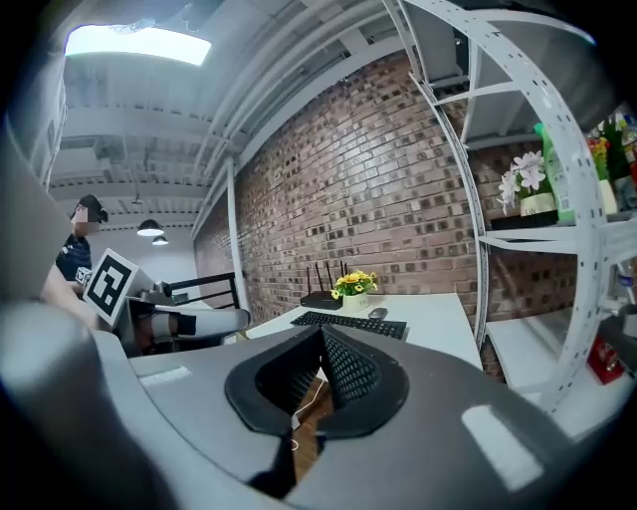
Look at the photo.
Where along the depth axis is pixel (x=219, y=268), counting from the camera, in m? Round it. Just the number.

2.56

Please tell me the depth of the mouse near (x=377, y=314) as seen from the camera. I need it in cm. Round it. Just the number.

56

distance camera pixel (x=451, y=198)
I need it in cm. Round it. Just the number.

55

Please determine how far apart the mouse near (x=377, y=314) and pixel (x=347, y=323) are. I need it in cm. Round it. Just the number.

14

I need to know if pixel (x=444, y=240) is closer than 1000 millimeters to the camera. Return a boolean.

True

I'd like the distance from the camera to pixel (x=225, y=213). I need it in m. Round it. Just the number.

2.18

